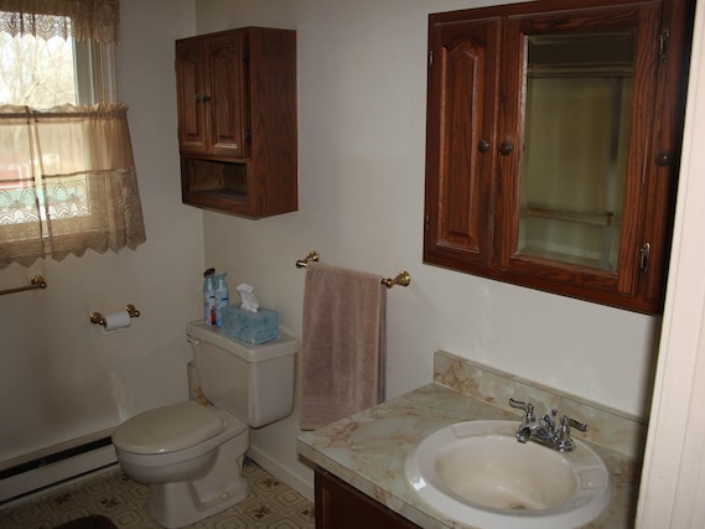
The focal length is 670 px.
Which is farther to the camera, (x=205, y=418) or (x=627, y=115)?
(x=205, y=418)

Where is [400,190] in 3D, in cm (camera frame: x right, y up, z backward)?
(15, 23, -211)

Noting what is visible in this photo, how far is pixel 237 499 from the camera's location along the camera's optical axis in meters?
2.80

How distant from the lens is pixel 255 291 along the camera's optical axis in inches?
112

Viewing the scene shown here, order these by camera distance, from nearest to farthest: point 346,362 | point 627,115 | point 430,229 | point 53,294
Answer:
point 627,115, point 430,229, point 346,362, point 53,294

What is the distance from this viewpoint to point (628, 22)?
138cm

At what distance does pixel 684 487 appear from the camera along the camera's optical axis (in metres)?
0.58

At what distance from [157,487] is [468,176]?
178cm

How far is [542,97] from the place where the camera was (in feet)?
5.16

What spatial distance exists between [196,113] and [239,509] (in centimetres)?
160

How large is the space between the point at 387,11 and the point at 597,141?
849mm

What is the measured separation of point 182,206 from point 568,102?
75.3 inches

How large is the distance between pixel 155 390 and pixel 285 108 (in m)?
1.48

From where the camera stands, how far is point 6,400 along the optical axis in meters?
2.64

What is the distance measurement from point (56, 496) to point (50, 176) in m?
1.33

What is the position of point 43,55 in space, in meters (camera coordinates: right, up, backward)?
(-1.11, 0.75, -2.42)

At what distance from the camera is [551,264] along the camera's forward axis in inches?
62.8

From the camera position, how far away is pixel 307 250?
100 inches

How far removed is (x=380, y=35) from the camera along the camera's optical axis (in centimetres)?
207

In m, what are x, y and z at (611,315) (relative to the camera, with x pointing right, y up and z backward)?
(0.64, -0.12, -1.66)

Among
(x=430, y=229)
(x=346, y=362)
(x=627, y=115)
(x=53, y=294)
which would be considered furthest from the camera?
(x=53, y=294)

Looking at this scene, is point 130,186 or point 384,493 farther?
point 130,186

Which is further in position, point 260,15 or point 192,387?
point 192,387
